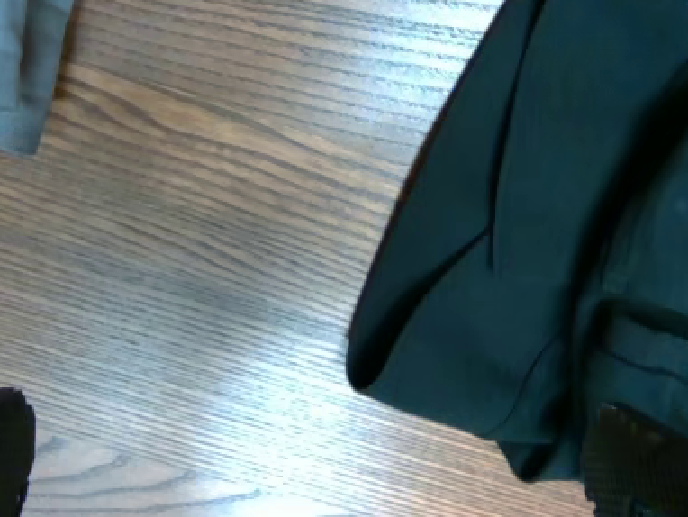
- What depth does the camera see the fabric located at column 633, row 256 at, in millimeters?
= 226
- Left/right offset of the fabric located at column 633, row 256 with respect to the end effector, in millimeters? Use signs: + is left.
= -124
